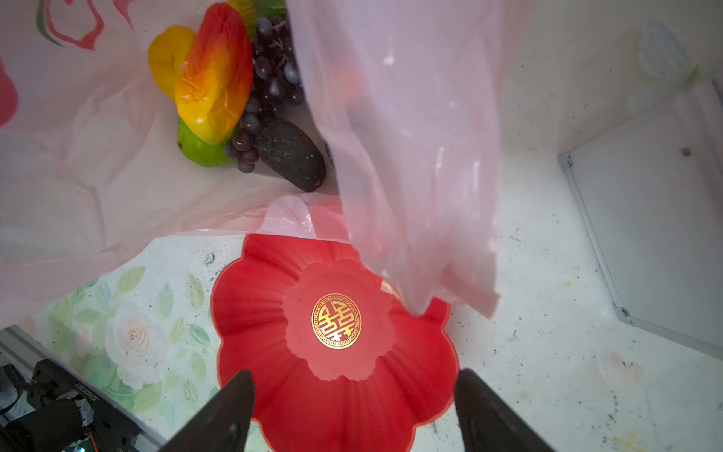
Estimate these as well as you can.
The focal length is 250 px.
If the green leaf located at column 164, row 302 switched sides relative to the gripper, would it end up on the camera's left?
No.
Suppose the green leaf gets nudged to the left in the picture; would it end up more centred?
No.
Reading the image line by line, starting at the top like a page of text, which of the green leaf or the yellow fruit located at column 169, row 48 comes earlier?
The yellow fruit.
